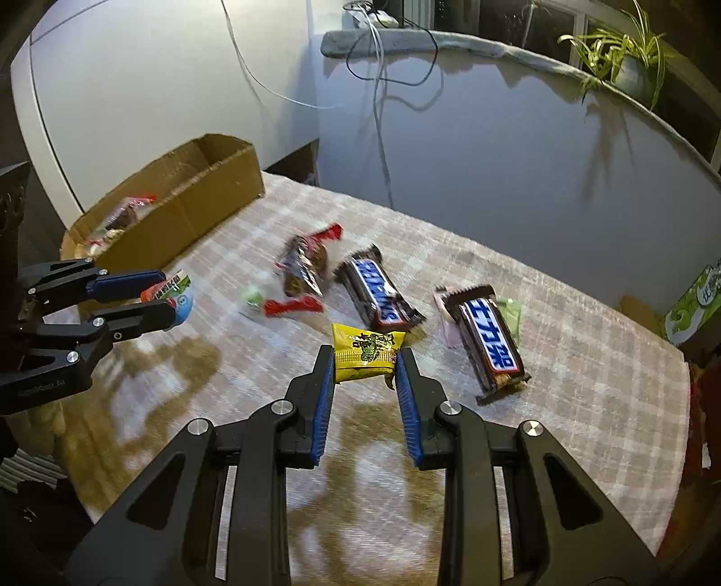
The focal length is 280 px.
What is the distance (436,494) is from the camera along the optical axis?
119 mm

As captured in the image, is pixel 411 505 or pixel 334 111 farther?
pixel 334 111

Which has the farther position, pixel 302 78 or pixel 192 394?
pixel 302 78

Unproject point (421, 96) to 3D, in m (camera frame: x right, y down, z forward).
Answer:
(0.129, -0.411, 0.496)

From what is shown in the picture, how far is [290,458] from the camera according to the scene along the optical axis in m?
0.064

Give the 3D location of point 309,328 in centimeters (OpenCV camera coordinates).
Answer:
(-3.7, 3.1, 19.2)

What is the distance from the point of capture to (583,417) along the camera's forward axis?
0.133m

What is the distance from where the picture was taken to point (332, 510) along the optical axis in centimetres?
11.6

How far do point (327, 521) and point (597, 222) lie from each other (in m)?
0.692

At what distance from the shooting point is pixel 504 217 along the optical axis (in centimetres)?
58.7

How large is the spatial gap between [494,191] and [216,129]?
0.617 metres

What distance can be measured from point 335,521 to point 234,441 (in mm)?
99

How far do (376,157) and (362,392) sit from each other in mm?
652

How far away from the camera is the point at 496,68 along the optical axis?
36.5 cm

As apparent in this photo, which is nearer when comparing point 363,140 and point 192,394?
point 192,394

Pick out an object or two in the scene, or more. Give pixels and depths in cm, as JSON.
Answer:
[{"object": "cardboard box", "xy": [180, 211], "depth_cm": 21.8}, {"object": "brown cake", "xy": [306, 266], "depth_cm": 18.4}]

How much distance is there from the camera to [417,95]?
498 mm

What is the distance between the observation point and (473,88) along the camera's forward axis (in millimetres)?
423
